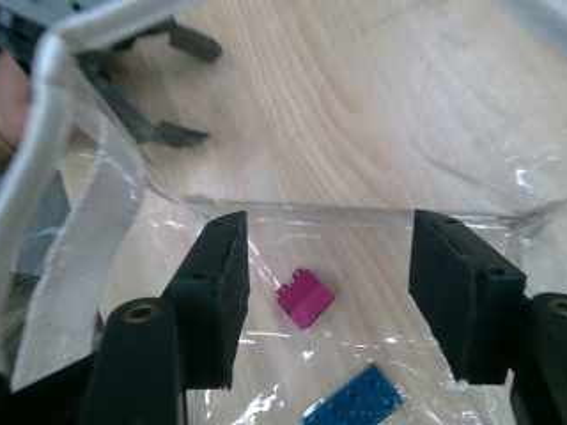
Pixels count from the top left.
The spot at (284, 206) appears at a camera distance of 29.9 centimeters.
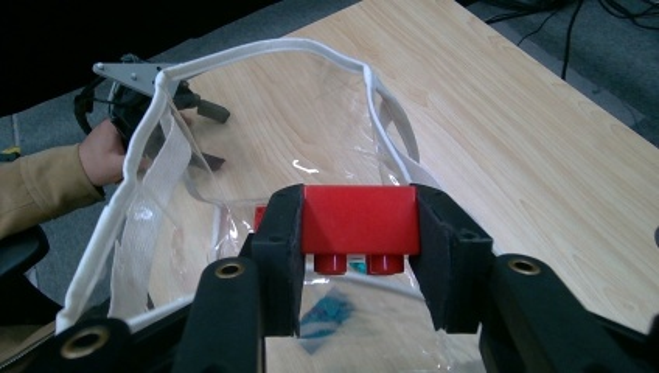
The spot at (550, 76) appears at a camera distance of 47.0 centimeters.
